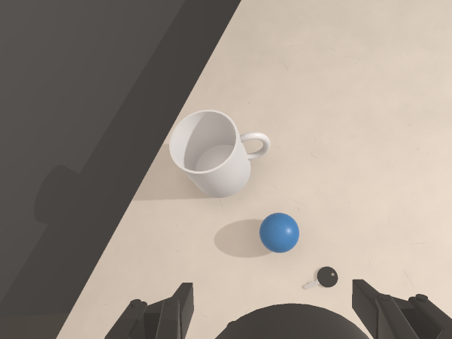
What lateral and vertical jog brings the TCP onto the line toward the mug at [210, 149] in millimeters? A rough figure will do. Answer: 69 millimeters to the left, 73 millimeters up.
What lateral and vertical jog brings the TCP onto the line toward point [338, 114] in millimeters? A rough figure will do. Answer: 133 millimeters to the right, 127 millimeters up.
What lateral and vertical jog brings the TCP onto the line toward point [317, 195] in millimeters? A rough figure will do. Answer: 90 millimeters to the right, 8 millimeters up.
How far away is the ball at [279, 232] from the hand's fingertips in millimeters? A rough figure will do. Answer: Approximately 226 millimeters.
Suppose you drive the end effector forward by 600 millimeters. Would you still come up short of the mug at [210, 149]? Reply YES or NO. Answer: NO.
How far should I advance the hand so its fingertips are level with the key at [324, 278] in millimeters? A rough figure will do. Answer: Approximately 233 millimeters.
